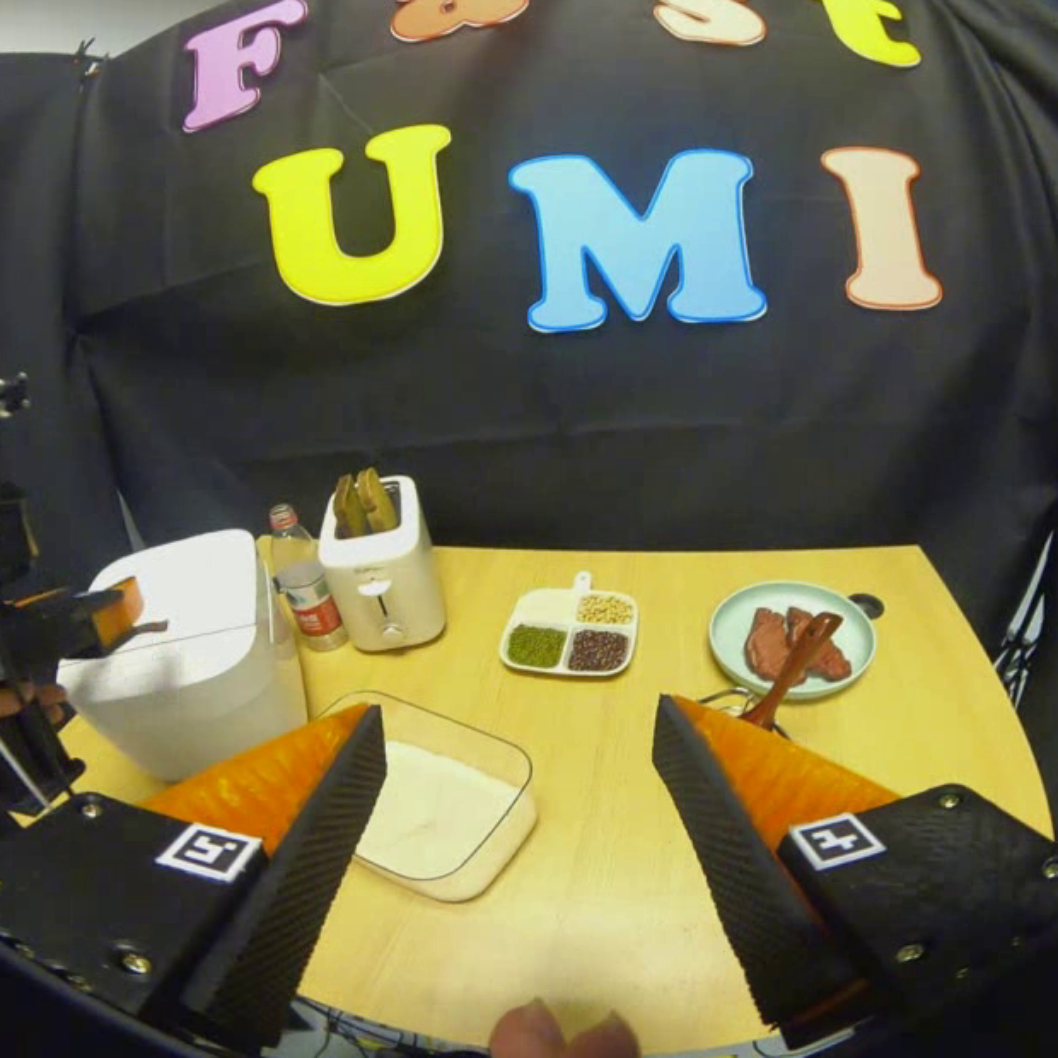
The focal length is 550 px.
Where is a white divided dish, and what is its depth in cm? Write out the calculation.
Position in the image: (548, 606)
Edges: (511, 616), (635, 631)
Span in the image = √((635 - 511)² + (631 - 616)²) = 125 px
Real span ≈ 15.2 cm
Distance from the camera = focal length · real span / span in the image = 550 · 15.2 / 125 = 66.9 cm
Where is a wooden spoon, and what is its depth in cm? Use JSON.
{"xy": [821, 623], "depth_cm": 34.4}
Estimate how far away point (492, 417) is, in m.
0.80
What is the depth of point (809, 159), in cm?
54.8
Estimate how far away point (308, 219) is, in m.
0.69
